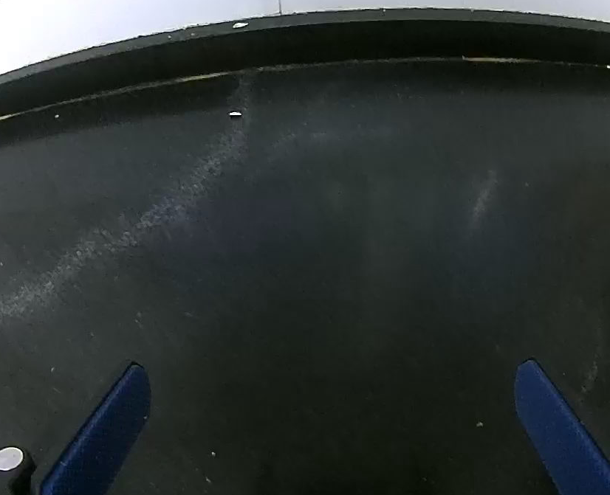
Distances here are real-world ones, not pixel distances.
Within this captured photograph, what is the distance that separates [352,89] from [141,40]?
0.581 feet

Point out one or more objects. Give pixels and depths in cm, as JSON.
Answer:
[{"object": "pale white crumb", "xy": [235, 115], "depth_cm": 31.8}, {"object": "dark speckled stone countertop", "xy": [364, 274], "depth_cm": 24.3}]

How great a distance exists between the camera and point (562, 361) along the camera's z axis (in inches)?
8.10

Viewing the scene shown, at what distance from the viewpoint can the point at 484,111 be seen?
0.305 m

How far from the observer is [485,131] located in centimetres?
29.3

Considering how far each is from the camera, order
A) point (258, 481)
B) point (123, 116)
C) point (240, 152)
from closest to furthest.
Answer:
point (258, 481) < point (240, 152) < point (123, 116)

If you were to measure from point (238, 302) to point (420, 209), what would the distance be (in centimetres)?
11.8

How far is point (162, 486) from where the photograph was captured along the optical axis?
0.191 m

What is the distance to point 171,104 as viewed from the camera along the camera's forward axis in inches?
13.10

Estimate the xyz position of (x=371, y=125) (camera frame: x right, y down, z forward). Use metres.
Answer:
(0.046, -0.085, 0.302)

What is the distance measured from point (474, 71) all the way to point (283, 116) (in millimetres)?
162

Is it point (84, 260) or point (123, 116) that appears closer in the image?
point (84, 260)

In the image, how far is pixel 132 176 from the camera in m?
0.295

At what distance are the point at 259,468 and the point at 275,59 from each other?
29.3cm

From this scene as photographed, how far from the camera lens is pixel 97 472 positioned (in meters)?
0.077

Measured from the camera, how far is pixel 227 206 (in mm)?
275

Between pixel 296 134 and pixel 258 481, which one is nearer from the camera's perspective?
pixel 258 481

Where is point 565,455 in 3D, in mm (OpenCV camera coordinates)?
(54, 45, 77)
